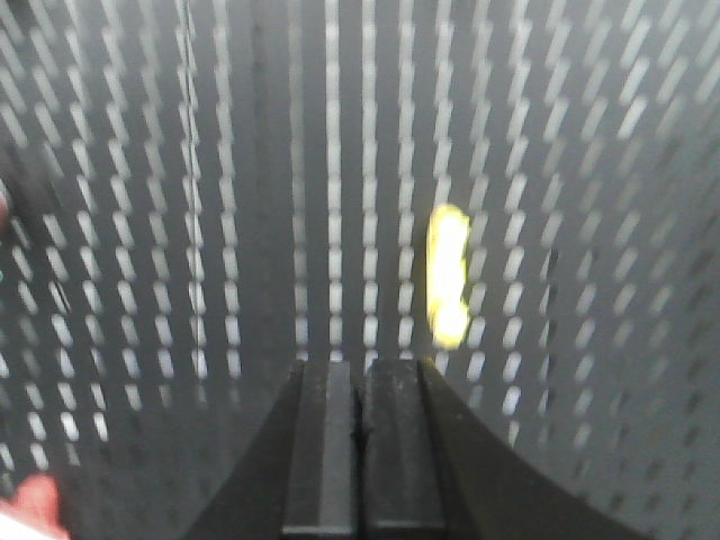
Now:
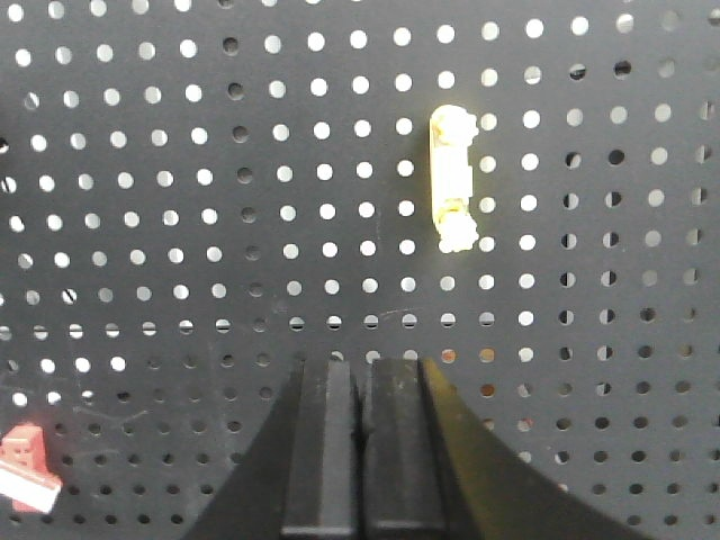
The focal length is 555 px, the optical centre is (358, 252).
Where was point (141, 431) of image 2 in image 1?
[149, 488]
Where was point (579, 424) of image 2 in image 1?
hidden
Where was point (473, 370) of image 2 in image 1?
hidden
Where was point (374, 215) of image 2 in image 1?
[376, 297]
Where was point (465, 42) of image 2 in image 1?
[460, 156]
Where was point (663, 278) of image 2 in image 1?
[633, 367]
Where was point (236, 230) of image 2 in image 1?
[252, 304]
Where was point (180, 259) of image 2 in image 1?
[200, 328]
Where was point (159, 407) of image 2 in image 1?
[167, 466]
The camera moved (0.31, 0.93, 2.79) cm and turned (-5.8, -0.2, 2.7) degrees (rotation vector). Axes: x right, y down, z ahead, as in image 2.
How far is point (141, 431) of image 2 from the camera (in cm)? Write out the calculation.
Same point in image 1: (149, 488)
Lens distortion: small
Corrected for the turn = (149, 488) rotated by (5.8, 0.2, -2.7) degrees = (169, 433)
Disparity in x = 169 − 141 = 28 px
Pixels from centre = 169 − 358 = -189 px
Depth = (focal length × move right − pixels from centre × move ahead) / disparity = (555 × 0.31 − (-189) × 2.79) / 28 = (172.05 − (-527.31)) / 28 = 699.36 / 28 = 25.0 cm
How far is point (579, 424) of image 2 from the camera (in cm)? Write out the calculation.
Same point in image 1: hidden, so can't triangulate
Estimated depth ≈ 23.8 cm
